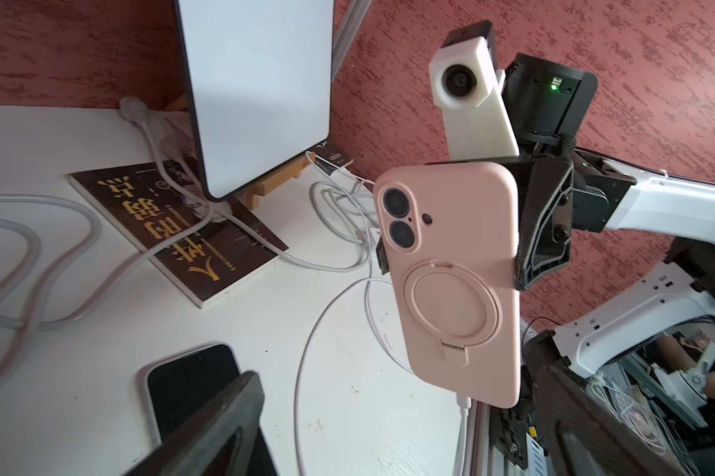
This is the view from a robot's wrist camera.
The separation between the fingertips and the dark phone @ (187, 380) measures 27.3 centimetres.
